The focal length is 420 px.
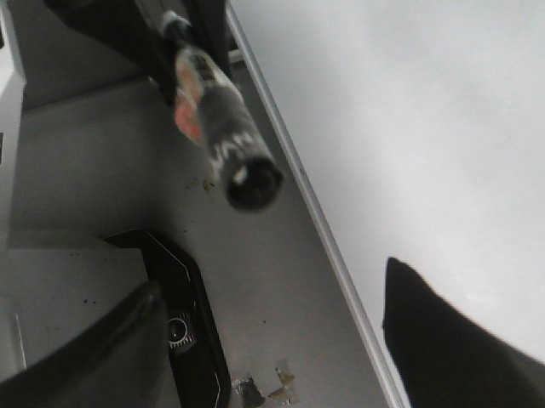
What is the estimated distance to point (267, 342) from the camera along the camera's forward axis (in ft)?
3.390

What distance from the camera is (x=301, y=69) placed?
443mm

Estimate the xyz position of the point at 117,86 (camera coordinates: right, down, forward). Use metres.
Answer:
(-0.448, -0.317, 1.239)

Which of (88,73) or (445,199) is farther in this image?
(88,73)

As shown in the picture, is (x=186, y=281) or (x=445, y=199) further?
(x=186, y=281)

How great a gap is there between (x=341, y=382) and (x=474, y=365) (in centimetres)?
103.6

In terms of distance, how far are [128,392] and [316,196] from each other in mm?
373

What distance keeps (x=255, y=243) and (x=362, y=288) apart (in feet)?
2.356

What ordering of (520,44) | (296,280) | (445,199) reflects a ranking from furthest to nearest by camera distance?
(296,280), (445,199), (520,44)

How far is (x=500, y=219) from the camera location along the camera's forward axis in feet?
0.981

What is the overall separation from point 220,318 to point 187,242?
214mm

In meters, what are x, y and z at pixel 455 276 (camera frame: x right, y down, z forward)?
(0.144, 0.064, 0.329)

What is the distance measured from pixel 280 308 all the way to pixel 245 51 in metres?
0.716

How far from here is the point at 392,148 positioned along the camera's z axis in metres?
0.363

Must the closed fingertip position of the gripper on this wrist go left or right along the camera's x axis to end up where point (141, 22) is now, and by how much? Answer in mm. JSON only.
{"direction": "left", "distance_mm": 48}

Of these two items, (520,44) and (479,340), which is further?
(520,44)

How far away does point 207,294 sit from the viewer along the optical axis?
1.065 m

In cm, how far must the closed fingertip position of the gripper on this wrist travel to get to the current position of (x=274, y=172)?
4.0

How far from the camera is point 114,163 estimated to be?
3.853 ft

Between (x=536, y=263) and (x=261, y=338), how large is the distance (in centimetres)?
83.9

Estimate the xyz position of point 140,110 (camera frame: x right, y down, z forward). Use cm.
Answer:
(-37.5, -24.3, 122.6)

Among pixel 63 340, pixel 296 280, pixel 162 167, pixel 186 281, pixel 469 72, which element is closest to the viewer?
pixel 469 72

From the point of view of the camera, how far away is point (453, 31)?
31.1cm

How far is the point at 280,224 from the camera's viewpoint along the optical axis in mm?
1129

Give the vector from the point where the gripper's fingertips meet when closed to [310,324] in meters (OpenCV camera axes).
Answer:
(0.098, 0.292, 0.928)

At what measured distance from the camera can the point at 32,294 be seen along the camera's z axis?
0.565 m

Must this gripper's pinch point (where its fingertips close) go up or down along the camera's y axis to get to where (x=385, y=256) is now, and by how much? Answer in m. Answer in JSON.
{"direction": "down", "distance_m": 0.025}
